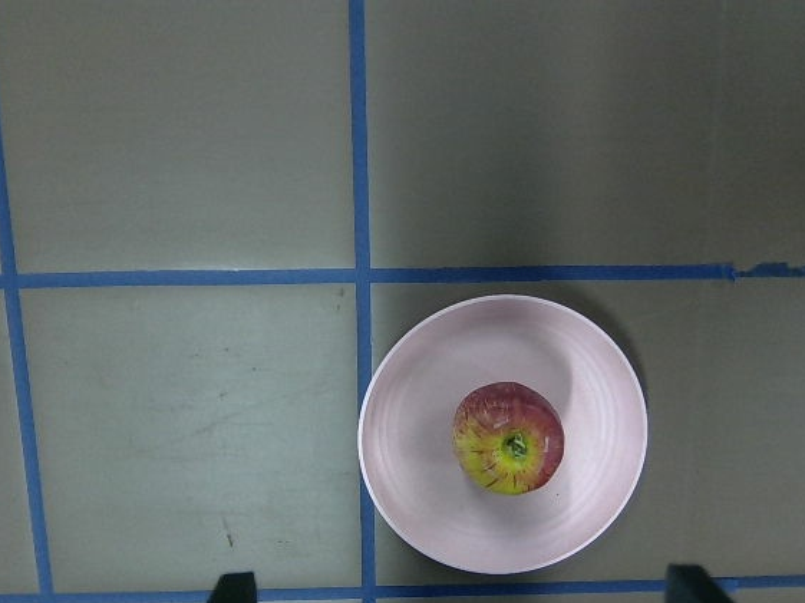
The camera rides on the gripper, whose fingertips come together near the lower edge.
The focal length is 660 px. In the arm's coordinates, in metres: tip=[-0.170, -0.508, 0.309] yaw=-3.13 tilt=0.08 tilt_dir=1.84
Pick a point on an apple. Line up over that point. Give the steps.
Apple: pixel (507, 431)
Spot straight below the gripper: (413, 352)
Gap right in the picture ≈ 0.056 m
Gap up in the picture ≈ -0.040 m
Picture right, in the arm's axes = (cos(yaw), sin(yaw)) = (cos(-3.13), sin(-3.13)) = (-1.000, -0.012)
Picture up, in the arm's axes = (-sin(yaw), cos(yaw)) = (0.012, -1.000)
Move = gap right · picture right + gap up · picture up = 0.056 · (-1.000, -0.012) + (-0.040) · (0.012, -1.000) = (-0.056, 0.039) m
Goal = tip + move = (-0.170, -0.508) + (-0.056, 0.039) = (-0.226, -0.469) m
Length of the move = √((-0.056)² + 0.039²) = 0.068 m
Already lined up (within 0.02 m)? 0.068 ≥ 0.02, so no
